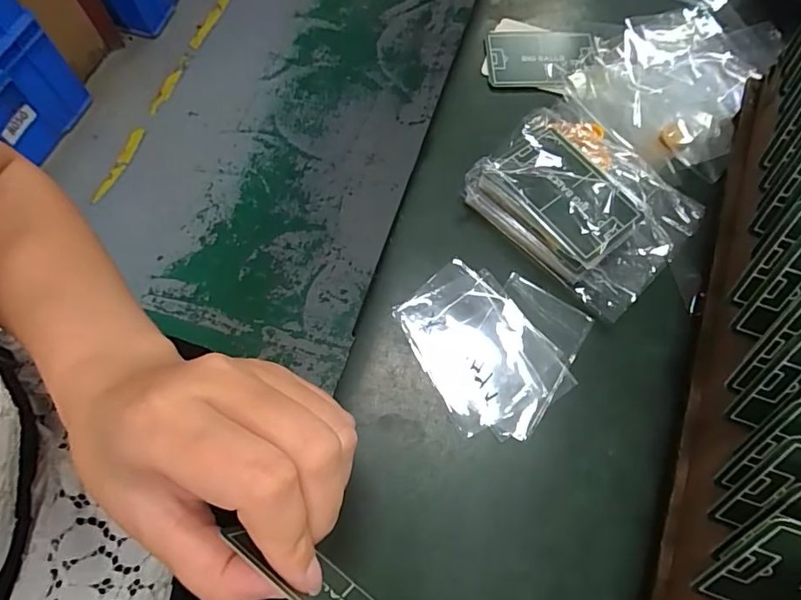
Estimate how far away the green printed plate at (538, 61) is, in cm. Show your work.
Endpoints: (485, 43), (590, 47)
Real span: about 7.9 cm
Span in pixels = sqrt((590 - 485)^2 + (47 - 43)^2) = 105 px
Focal length: about 480 px
Distance from the camera = focal length * real span / span in pixels = 480 * 7.9 / 105 = 36.1 cm
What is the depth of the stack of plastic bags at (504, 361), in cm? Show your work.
Endpoints: (426, 282), (542, 419)
Real span: about 10.5 cm
Span in pixels = sqrt((542 - 426)^2 + (419 - 282)^2) = 180 px
Distance from the camera = focal length * real span / span in pixels = 480 * 10.5 / 180 = 28.0 cm
